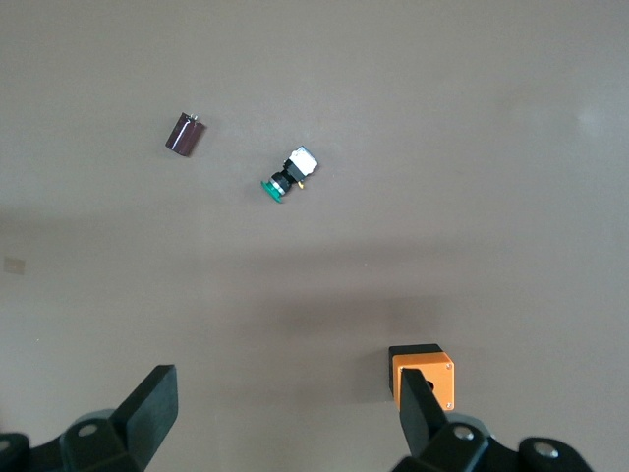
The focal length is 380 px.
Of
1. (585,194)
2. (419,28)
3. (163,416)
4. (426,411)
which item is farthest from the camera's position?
(585,194)

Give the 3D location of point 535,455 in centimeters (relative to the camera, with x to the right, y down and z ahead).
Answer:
(5.4, 5.4, 9.4)

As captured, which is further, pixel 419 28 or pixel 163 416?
pixel 419 28

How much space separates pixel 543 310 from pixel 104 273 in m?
0.655

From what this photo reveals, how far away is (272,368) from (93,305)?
0.281 metres

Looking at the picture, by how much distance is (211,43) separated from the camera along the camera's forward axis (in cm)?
51.2

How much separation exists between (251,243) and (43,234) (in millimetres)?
300

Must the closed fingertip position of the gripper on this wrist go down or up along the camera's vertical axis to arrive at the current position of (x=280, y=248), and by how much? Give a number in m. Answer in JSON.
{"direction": "up", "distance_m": 0.044}

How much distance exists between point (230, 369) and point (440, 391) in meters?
0.306

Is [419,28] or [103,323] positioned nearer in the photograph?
[419,28]

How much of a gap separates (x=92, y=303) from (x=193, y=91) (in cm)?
34.1

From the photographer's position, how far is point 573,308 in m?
0.569

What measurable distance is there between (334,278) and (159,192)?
279mm

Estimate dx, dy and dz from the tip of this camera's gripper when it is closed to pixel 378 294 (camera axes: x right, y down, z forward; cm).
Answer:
(10.2, 2.4, 39.8)

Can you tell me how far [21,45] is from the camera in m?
0.509

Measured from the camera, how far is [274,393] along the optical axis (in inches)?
22.88

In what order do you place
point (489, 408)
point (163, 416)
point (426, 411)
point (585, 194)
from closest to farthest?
point (426, 411)
point (163, 416)
point (585, 194)
point (489, 408)

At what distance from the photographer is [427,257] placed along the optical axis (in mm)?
556

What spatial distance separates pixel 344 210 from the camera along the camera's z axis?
1.787 feet

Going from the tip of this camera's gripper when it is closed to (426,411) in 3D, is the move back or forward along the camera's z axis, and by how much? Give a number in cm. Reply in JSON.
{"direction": "back", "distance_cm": 4.7}

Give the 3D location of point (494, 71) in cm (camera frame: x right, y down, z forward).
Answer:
(24.6, -23.0, 52.2)

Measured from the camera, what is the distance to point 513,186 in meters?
0.543

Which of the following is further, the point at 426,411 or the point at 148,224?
the point at 148,224

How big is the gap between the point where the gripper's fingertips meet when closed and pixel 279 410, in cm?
47.2

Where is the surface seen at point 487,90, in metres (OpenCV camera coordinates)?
(0.238, -0.204, 0.525)

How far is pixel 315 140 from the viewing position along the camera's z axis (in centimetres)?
53.1

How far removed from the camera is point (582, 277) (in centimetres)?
56.3
